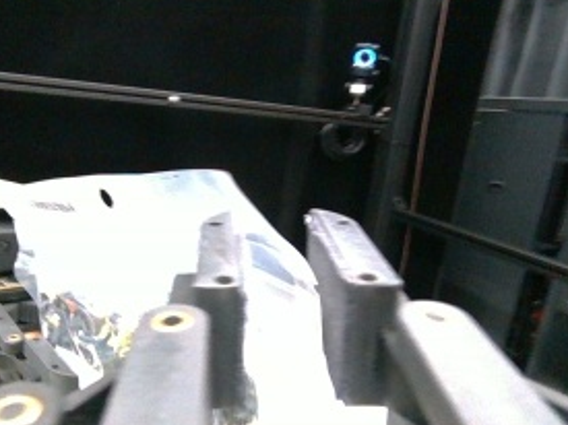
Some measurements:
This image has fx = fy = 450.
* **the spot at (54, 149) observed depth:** 1.055 meters
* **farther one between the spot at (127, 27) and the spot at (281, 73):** the spot at (281, 73)
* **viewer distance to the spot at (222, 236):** 0.095 meters
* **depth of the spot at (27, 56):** 0.976 meters
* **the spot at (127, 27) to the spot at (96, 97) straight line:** 0.203 meters
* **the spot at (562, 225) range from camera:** 1.465 meters
